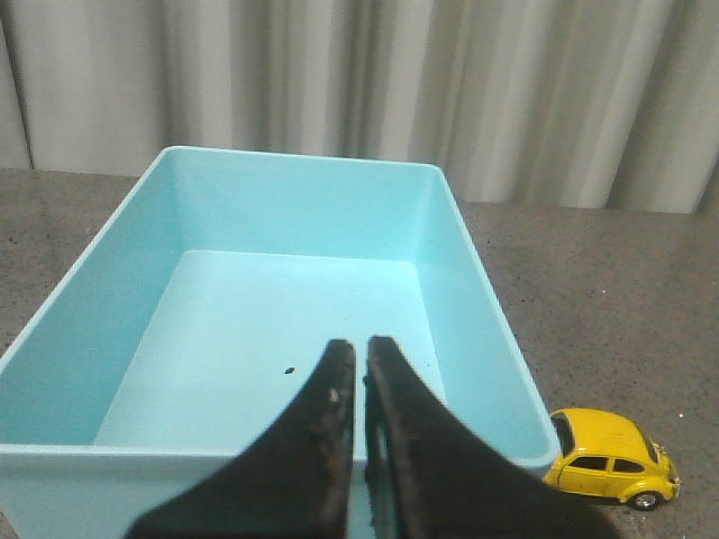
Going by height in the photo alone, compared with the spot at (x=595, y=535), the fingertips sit higher.
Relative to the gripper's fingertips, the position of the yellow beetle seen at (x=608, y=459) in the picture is lower.
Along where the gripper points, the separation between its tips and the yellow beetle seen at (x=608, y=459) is 0.156 m.
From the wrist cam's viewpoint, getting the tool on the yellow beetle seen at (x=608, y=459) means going down.
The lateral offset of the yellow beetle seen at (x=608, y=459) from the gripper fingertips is 0.144 m right.
